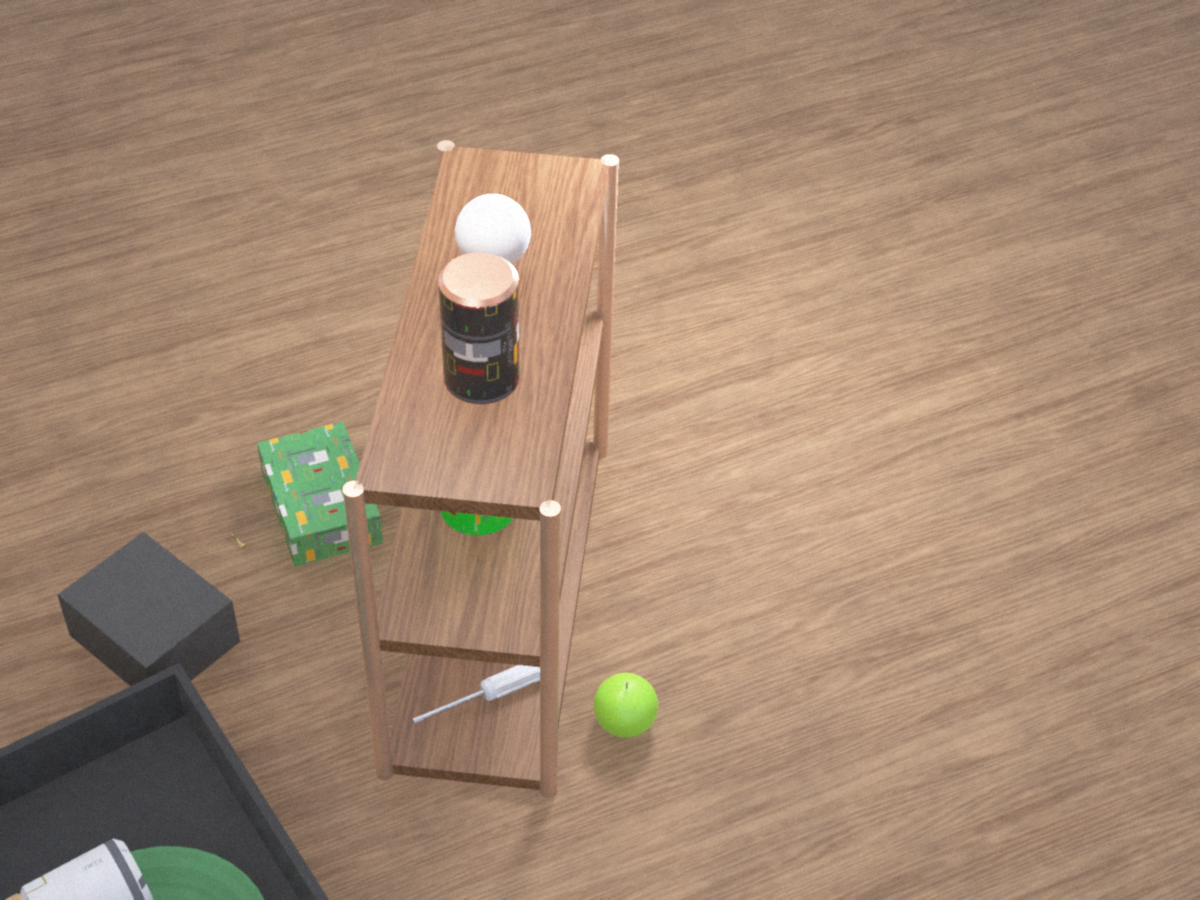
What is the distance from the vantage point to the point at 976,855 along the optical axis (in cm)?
179.8

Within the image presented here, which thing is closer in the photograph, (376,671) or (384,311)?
(376,671)

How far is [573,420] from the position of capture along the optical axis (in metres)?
1.87

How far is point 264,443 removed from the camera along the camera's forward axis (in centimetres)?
207.8

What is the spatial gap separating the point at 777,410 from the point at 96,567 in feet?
2.62

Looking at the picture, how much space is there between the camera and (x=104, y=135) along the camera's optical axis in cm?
252.2

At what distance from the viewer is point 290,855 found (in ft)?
5.57

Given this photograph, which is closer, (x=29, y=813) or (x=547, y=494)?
(x=547, y=494)

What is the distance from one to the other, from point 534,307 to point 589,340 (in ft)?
0.89

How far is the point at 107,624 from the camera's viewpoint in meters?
1.88

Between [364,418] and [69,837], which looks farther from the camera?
[364,418]

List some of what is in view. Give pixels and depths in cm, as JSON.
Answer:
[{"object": "ball", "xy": [493, 228], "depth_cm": 166.9}, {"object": "screwdriver", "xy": [494, 687], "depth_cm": 187.4}]

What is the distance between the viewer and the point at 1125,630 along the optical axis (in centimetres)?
198.8

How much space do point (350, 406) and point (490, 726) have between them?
1.622ft

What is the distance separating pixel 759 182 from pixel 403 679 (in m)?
0.93

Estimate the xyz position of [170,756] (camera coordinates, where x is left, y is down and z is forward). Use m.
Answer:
(0.427, 0.305, 1.850)

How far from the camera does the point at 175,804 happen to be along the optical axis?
1813 millimetres

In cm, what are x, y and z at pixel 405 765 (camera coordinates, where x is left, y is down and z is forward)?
(19.1, 31.1, 183.3)
